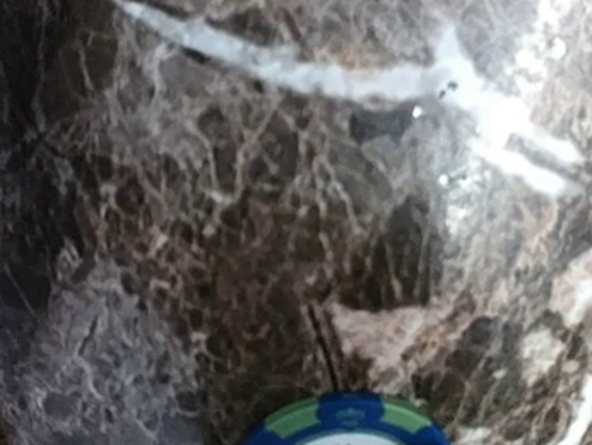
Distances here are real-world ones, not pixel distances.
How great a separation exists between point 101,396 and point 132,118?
0.049 m

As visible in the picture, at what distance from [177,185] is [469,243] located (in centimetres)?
4.4

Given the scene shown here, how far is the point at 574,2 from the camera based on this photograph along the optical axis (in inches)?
2.86

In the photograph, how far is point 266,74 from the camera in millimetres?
76

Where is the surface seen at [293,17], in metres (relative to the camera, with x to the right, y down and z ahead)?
(0.000, -0.027, 0.074)

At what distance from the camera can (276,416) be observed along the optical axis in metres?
0.095

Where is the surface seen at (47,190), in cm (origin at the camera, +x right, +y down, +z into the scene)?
(-3.7, -0.4, 8.2)

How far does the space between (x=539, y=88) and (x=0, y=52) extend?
0.077m

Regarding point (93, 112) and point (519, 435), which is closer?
point (93, 112)

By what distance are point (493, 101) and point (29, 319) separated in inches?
3.14

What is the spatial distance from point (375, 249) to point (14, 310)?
59 millimetres

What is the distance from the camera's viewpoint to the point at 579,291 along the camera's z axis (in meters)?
0.089

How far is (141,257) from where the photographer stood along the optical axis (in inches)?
3.38

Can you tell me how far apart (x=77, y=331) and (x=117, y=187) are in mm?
26

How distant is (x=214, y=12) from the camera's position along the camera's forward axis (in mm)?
73

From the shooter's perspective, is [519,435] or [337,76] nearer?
[337,76]

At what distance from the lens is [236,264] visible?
8.6 centimetres

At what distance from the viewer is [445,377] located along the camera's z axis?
9.4cm

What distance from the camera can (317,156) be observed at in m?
0.081

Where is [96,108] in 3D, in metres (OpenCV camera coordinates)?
(-0.028, -0.016, 0.078)

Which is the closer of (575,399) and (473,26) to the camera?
(473,26)
